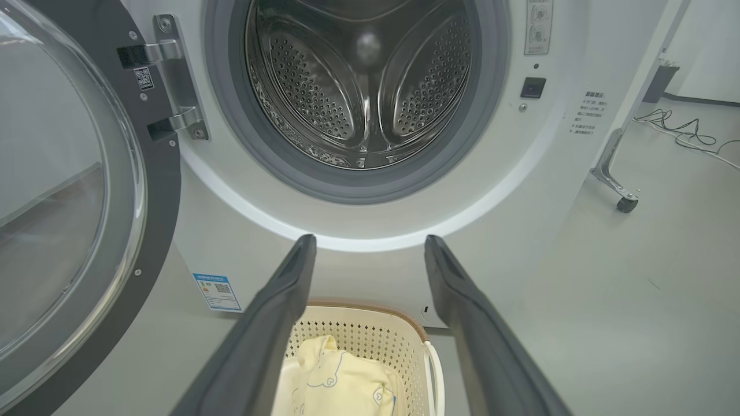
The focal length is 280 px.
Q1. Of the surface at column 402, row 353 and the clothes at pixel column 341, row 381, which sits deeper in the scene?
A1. The surface at column 402, row 353

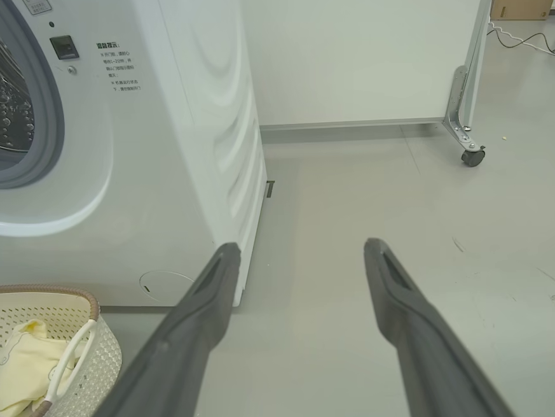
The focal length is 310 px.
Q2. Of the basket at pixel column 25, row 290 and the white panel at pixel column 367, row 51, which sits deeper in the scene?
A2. The white panel

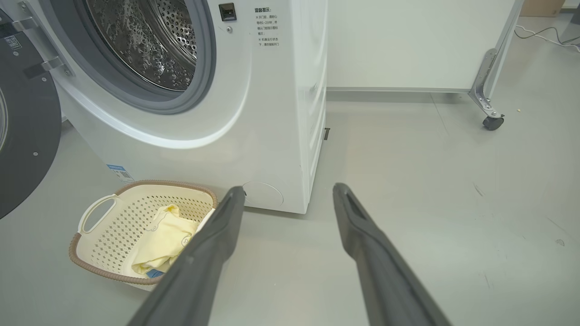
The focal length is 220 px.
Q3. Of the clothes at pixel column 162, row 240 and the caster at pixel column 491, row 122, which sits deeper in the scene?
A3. The caster

